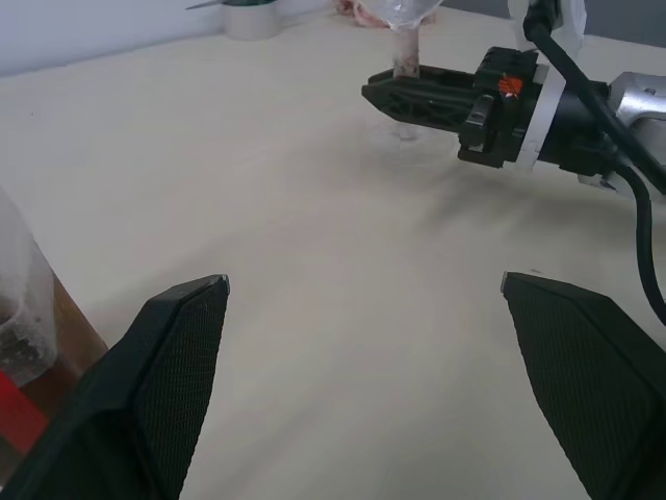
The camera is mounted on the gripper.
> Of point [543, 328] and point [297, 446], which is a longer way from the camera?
Point [297, 446].
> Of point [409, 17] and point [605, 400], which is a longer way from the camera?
Point [409, 17].
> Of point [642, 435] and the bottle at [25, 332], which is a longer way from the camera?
The bottle at [25, 332].
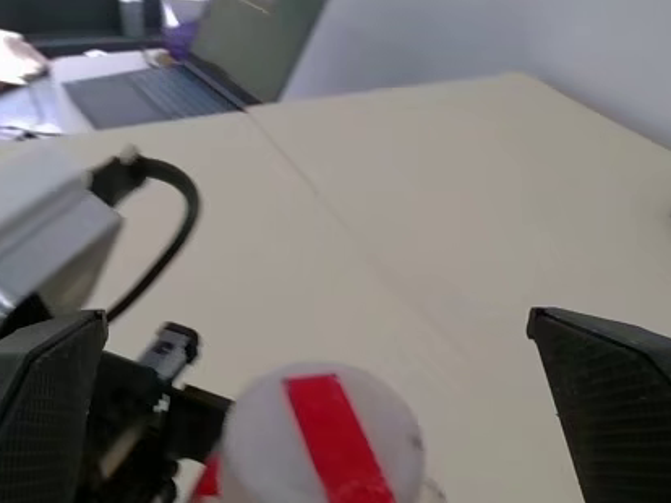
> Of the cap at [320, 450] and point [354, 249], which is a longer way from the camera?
Point [354, 249].
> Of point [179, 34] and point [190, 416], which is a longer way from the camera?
Point [179, 34].
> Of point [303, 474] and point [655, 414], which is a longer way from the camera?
Point [303, 474].
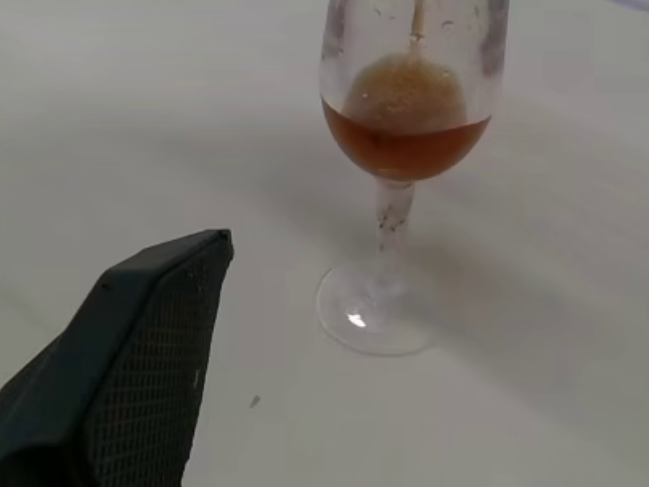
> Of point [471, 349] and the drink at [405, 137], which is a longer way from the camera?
Point [471, 349].
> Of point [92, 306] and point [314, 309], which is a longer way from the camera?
Point [314, 309].
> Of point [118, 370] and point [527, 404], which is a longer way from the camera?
Point [527, 404].
